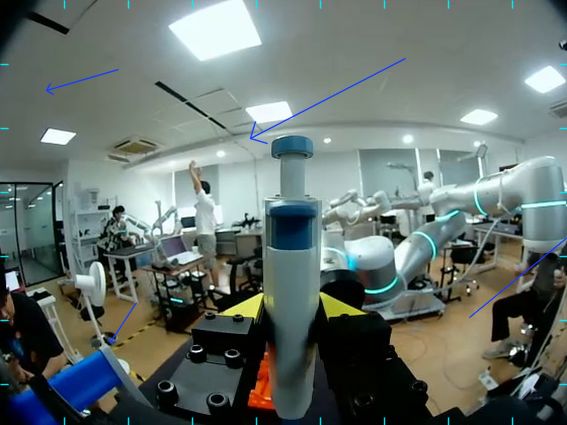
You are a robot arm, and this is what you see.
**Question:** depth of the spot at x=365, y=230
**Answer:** Approximately 467 centimeters

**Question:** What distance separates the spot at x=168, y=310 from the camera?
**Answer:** Approximately 216 centimeters

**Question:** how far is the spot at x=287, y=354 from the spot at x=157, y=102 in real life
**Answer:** Approximately 289 centimeters

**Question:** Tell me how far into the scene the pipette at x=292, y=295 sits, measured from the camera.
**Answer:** Approximately 8 centimeters

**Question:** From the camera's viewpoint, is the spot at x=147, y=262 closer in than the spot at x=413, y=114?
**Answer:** No

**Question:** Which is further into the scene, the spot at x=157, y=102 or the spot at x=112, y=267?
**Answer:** The spot at x=112, y=267

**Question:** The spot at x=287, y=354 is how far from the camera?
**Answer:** Approximately 8 centimeters

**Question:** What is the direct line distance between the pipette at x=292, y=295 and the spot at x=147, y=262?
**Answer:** Approximately 562 centimeters

